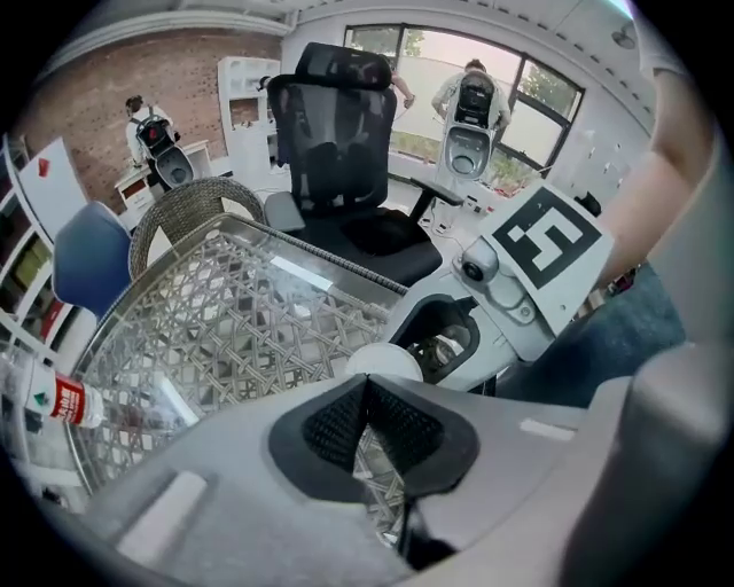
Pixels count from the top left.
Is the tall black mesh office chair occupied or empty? Empty
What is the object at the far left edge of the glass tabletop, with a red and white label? A clear plastic bottle
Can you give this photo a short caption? A fisheye view over a glass-topped woven table in a bright room where people work in the background.
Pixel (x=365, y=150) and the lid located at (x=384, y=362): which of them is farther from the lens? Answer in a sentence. Out of pixel (x=365, y=150) and the lid located at (x=384, y=362), the one further from the camera is pixel (x=365, y=150).
